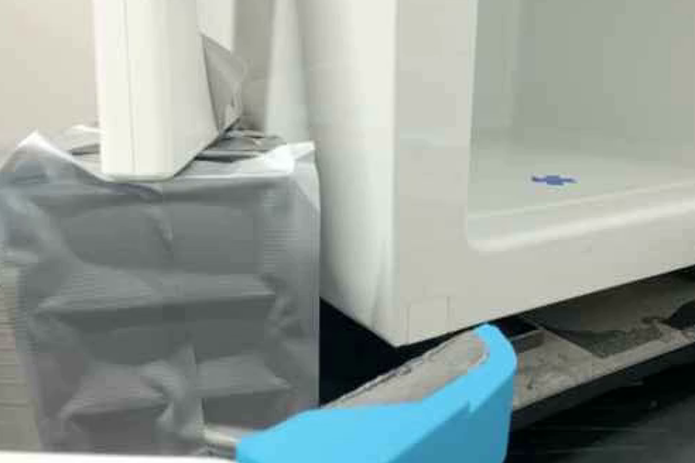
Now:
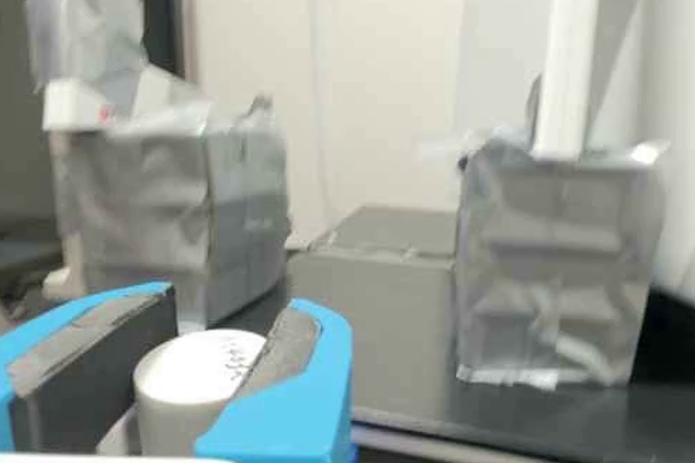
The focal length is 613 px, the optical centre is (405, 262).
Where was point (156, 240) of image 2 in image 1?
out of view
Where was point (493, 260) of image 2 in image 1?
[76, 339]
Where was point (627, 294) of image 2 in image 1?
[294, 354]
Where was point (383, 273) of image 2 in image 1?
hidden
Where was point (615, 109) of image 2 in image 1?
[282, 77]
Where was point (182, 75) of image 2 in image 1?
out of view
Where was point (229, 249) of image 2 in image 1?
out of view
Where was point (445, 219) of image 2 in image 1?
hidden
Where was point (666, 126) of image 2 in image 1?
[331, 105]
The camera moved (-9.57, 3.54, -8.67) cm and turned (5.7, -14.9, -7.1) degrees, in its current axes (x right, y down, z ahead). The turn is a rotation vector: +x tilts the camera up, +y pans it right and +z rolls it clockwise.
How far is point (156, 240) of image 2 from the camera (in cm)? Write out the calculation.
Match in image 1: out of view, so can't triangulate
Depth ≈ 34.9 cm
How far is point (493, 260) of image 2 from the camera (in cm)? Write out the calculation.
Match in image 1: (76, 339)
Lens distortion: small
With the camera's turn undone = (76, 339) rotated by (-5.7, 14.9, 7.1) degrees = (247, 363)
Parallax in x = 247 − 493 = -246 px
Pixels from centre = 247 − 405 = -158 px
Depth = (focal length × move right − pixels from centre × move ahead) / parallax = (613 × (-9.57) − (-158) × (-8.67)) / (-246) = (-5866.41 − 1369.86) / (-246) = -7236.27 / (-246) = 29.4 cm
